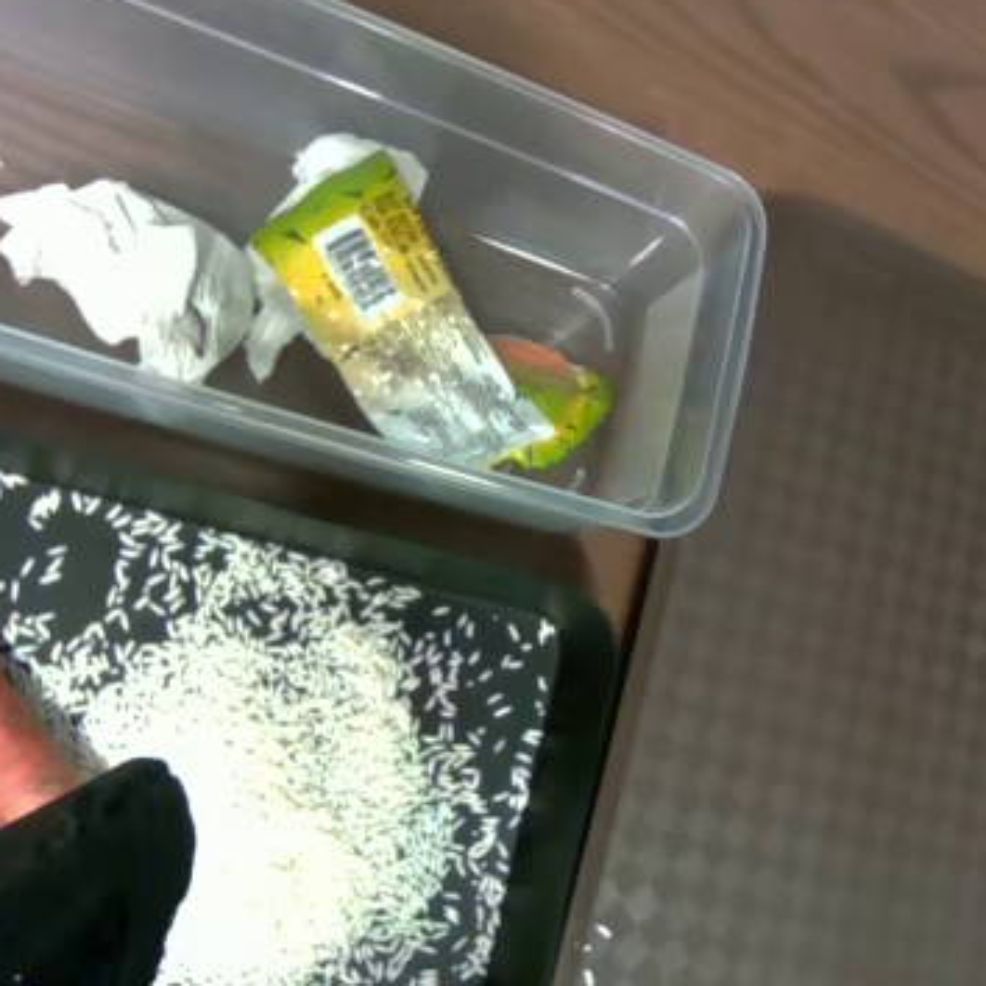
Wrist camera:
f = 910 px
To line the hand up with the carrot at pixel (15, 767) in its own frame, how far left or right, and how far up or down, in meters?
Move the gripper 0.185 meters left and 0.131 meters down.

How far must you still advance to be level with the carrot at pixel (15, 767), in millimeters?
Roughly 142 millimeters ahead of the tips.

